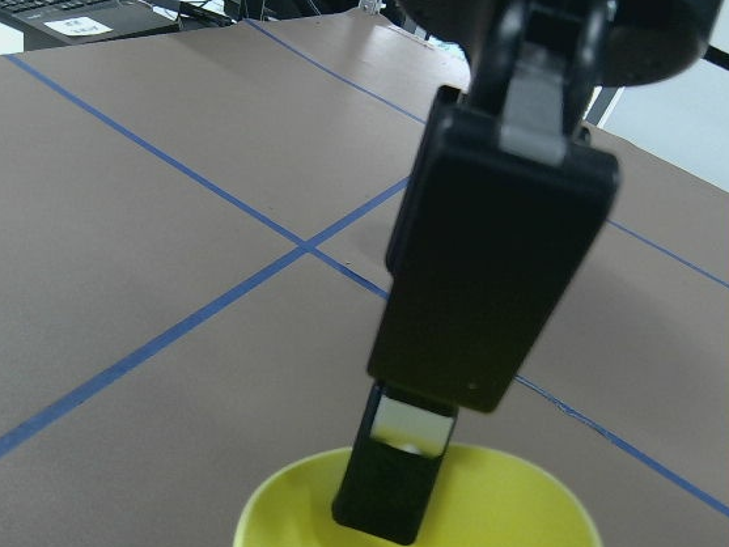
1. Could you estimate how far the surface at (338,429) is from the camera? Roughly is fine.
0.39m
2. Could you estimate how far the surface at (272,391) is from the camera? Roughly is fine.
0.40m
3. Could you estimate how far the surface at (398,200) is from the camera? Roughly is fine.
0.66m
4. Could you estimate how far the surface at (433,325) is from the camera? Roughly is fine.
0.11m
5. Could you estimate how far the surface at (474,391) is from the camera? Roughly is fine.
0.12m
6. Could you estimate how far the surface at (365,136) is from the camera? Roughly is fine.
0.77m
